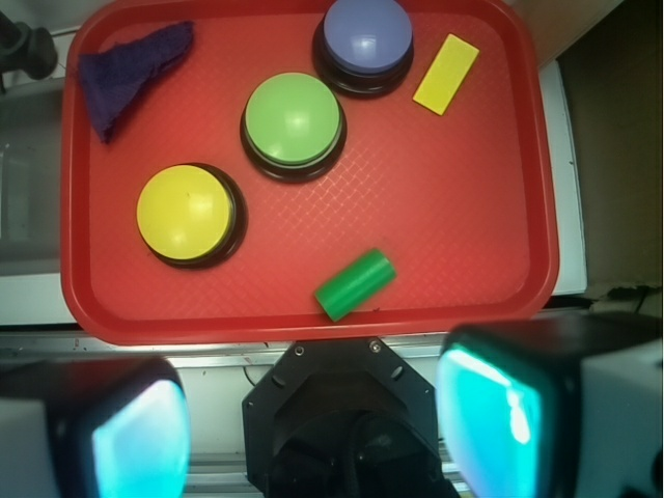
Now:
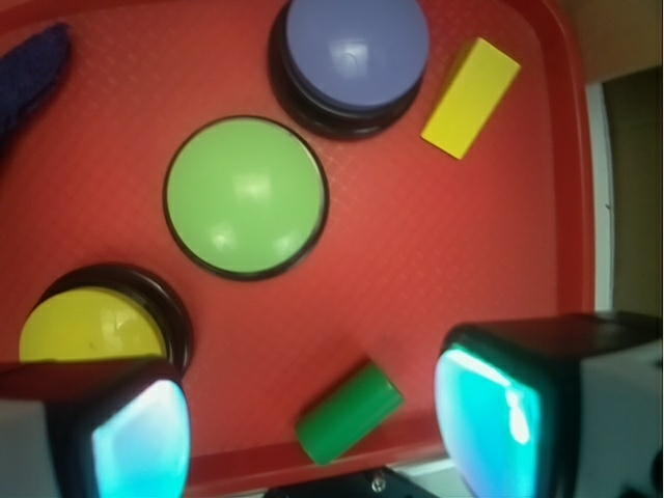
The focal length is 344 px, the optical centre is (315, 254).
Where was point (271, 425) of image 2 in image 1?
[296, 296]
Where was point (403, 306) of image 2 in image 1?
[399, 215]
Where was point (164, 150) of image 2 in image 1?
[243, 100]
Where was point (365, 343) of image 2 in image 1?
[370, 240]
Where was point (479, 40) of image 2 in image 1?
[449, 35]
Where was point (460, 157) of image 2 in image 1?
[441, 113]
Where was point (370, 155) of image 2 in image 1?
[377, 109]
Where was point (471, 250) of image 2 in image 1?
[452, 179]
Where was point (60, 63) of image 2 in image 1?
[187, 43]
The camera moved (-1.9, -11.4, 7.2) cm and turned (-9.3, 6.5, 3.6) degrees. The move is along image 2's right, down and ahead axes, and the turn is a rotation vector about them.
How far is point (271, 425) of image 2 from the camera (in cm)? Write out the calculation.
Match in image 1: (296, 296)
Lens distortion: small
Without the rotation = (296, 296) rotated by (9.3, -6.5, -3.6) degrees = (258, 242)
Disparity in y = 242 - 425 = -183 px
Pixels from centre = 242 - 254 = -12 px
Depth = (focal length × move down - pixels from centre × move ahead) / disparity = (344 × (-11.4) - (-12) × 7.2) / (-183) = (-3921.6 - (-86.4)) / (-183) = -3835.2 / (-183) = 21.0 cm
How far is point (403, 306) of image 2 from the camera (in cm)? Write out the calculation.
Match in image 1: (399, 215)
Lens distortion: small
Without the rotation = (399, 215) rotated by (9.3, -6.5, -3.6) degrees = (356, 154)
Disparity in y = 154 - 306 = -152 px
Pixels from centre = 154 - 254 = -100 px
Depth = (focal length × move down - pixels from centre × move ahead) / disparity = (344 × (-11.4) - (-100) × 7.2) / (-152) = (-3921.6 - (-720)) / (-152) = -3201.6 / (-152) = 21.1 cm
